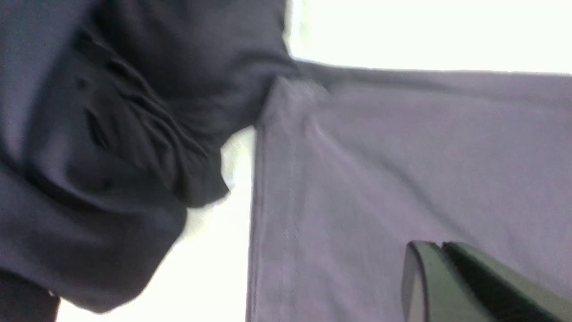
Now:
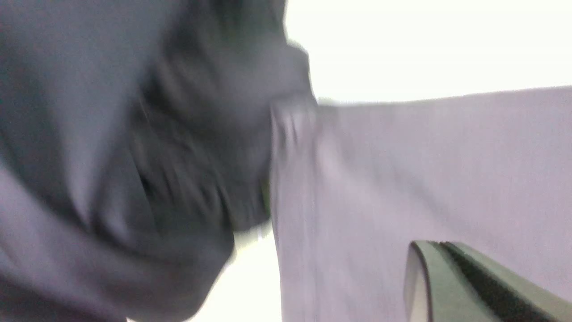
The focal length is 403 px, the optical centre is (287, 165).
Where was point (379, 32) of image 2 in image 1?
out of view
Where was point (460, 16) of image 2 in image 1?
out of view
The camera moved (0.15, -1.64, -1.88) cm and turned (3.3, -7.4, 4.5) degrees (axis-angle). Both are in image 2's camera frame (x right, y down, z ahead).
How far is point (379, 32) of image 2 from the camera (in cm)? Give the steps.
In image 1: out of view, so can't triangulate
Depth ~ 26.0 cm
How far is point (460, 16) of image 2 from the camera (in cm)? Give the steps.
In image 1: out of view, so can't triangulate
Depth ~ 25.9 cm
